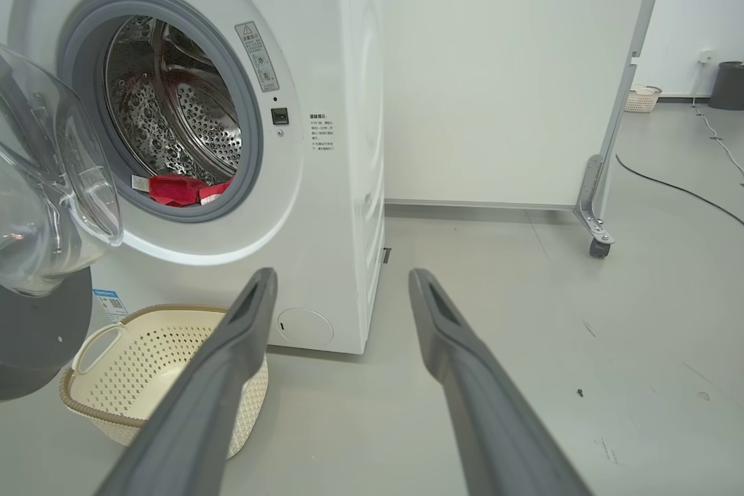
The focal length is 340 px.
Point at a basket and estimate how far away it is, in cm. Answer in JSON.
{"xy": [113, 391], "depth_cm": 59.1}
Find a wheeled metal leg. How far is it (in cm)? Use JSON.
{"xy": [600, 246], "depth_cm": 86.1}
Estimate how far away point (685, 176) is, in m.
1.25
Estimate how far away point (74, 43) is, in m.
0.44
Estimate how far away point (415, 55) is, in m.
0.91
